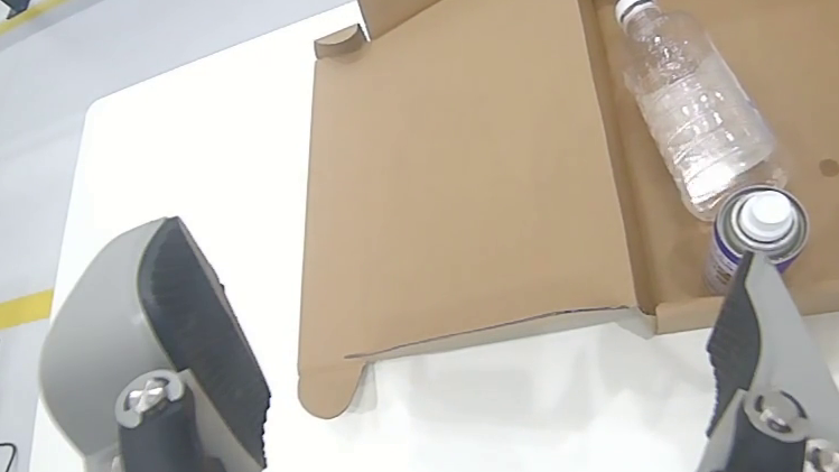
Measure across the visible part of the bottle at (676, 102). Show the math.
True size ≈ 6.2 cm
Opposite edges: (644, 118), (734, 75)
Size in pixels = √((734 - 644)² + (118 - 75)²) = 100 px
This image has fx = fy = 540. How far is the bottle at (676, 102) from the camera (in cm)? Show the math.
Depth = focal length · true size / size in pixels = 540 · 6.2 / 100 = 33.5 cm
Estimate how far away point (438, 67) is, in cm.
45.2
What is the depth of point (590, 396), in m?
0.358
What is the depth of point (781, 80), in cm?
39.0
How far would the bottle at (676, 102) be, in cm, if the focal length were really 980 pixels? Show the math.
Depth = focal length · true size / size in pixels = 980 · 6.2 / 100 = 60.8 cm
